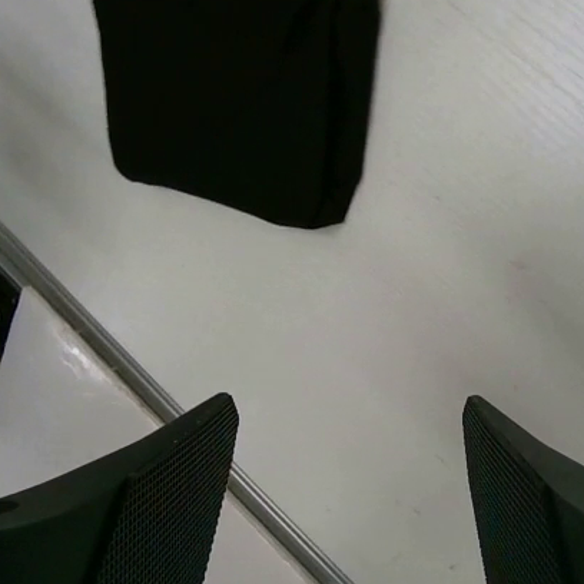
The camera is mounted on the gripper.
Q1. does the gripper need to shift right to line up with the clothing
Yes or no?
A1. no

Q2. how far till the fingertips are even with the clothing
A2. The approach-axis offset between the TCP and the clothing is 10.5 inches.

